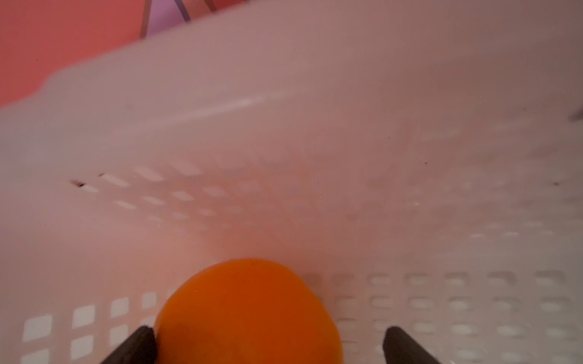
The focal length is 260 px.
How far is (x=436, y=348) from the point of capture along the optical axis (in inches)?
4.53

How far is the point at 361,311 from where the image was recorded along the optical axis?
0.124 metres

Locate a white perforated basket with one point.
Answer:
(310, 126)

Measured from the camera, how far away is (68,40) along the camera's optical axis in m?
0.133

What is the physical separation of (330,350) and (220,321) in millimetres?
40

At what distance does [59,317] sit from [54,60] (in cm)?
13.5

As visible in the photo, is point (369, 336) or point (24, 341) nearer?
point (24, 341)

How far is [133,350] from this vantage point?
2.85 inches

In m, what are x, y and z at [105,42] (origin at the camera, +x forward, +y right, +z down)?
(0.140, -0.107, -0.075)

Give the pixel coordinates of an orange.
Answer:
(247,347)

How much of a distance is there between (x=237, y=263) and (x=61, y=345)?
72mm

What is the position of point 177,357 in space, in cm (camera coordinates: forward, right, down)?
(7.9, -3.8, 5.4)

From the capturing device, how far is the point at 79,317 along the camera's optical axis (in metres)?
0.091

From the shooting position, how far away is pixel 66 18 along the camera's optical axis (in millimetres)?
126

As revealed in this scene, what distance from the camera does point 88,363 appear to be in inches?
3.62

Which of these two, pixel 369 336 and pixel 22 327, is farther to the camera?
pixel 369 336

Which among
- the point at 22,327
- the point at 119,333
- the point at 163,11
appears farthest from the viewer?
the point at 163,11

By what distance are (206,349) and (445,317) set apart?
0.337 feet

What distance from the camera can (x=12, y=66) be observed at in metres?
0.135
